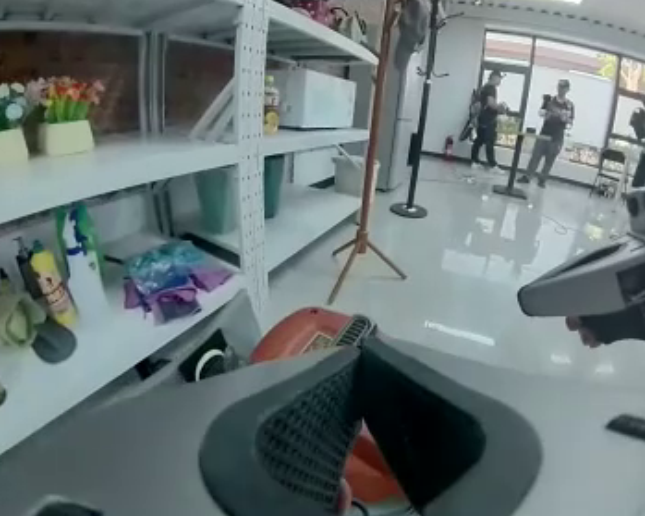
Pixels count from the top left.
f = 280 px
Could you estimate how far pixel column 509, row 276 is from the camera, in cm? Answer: 128.7 cm
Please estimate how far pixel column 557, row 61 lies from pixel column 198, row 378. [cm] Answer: 613.3 cm
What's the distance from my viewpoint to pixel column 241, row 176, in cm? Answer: 77.1 cm
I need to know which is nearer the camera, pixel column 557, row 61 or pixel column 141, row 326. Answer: pixel column 141, row 326
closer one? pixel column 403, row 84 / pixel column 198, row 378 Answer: pixel column 198, row 378
